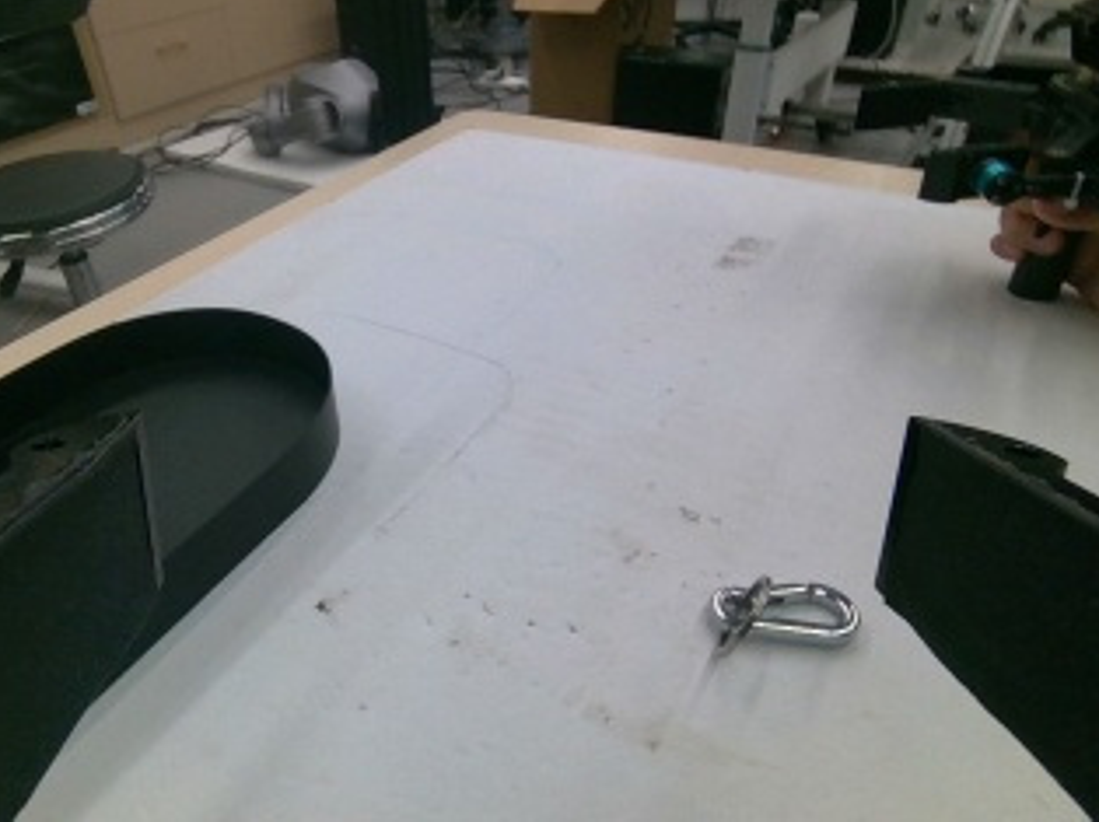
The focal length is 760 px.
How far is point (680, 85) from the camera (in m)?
2.10
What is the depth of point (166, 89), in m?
2.86
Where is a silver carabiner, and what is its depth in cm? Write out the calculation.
Location: (743, 606)
Opposite edges: (712, 617), (855, 608)
Size in the image = sqrt((855 - 712)^2 + (617 - 608)^2) = 143 px
Actual size ≈ 4.9 cm
Distance from the camera = focal length * actual size / size in the image = 760 * 4.9 / 143 = 26.0 cm
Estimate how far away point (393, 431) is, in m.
0.35
